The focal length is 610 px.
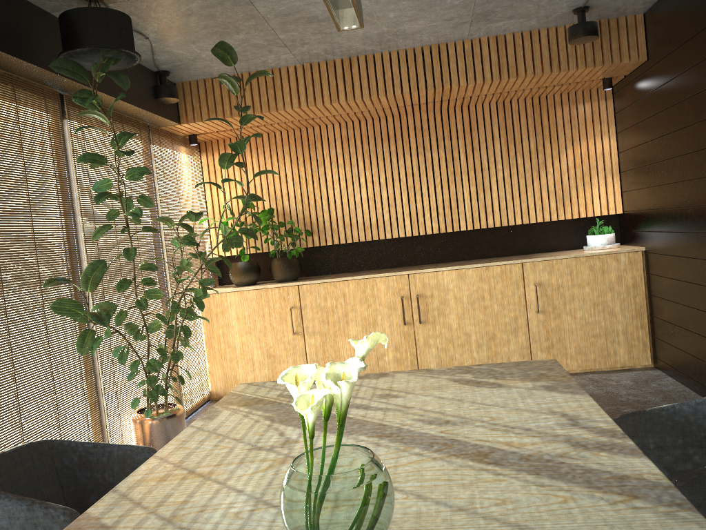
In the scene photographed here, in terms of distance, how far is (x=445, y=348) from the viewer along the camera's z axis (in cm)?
669

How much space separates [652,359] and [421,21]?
165 inches

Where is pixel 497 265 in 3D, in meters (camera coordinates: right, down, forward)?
(1.55, 0.00, 6.58)

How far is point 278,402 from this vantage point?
10.2 ft

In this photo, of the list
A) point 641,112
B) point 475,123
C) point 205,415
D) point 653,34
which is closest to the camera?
point 205,415

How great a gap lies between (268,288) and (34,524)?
4.66 metres

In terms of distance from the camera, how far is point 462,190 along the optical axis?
735 centimetres

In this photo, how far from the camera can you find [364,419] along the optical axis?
265 cm

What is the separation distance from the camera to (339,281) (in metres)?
6.80

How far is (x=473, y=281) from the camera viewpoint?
6608 millimetres

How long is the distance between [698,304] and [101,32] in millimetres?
5051

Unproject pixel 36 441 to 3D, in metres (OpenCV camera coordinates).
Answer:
(-1.49, 0.83, 2.88)

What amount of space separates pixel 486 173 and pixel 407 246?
1.27 m

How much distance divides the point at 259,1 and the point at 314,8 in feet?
1.52

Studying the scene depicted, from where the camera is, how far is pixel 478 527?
5.29 feet

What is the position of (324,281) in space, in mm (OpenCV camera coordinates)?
(-318, 180, 6799)

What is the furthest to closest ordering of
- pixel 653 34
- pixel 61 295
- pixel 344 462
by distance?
pixel 653 34 → pixel 61 295 → pixel 344 462

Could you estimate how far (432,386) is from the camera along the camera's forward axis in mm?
3090

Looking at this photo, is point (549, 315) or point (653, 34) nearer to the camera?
point (653, 34)

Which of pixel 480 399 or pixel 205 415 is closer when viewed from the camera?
pixel 480 399

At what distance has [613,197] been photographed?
22.8ft

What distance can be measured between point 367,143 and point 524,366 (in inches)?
178
